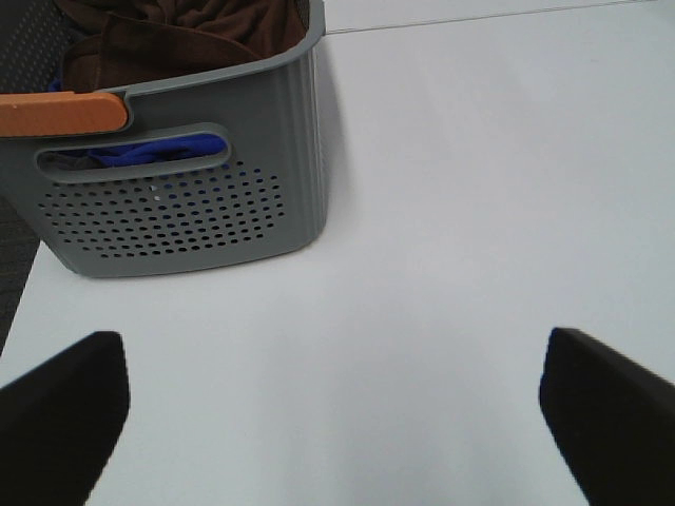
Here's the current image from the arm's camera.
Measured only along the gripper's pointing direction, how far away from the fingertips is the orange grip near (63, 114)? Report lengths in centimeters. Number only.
20.2
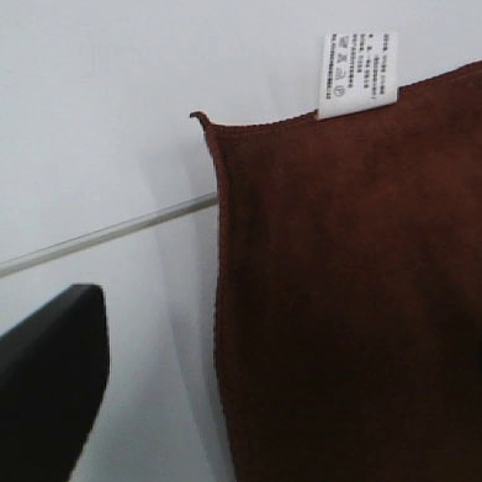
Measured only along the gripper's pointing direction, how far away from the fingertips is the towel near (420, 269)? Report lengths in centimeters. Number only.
6.3
